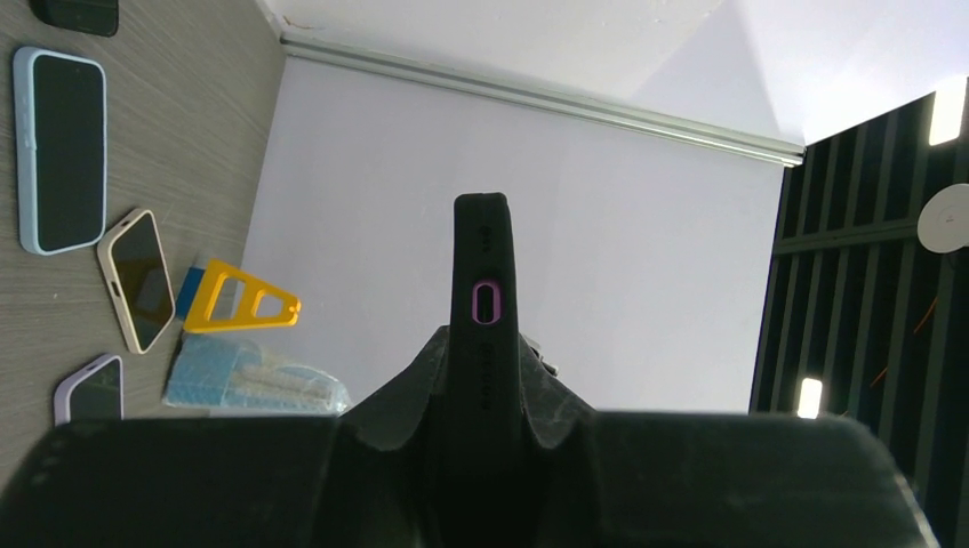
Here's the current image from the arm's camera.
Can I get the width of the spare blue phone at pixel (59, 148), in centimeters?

Maybe 7.0 centimeters.

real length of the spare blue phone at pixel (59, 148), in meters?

About 0.153 meters.

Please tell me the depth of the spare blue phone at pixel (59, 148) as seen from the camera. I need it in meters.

It's about 0.375 meters away.

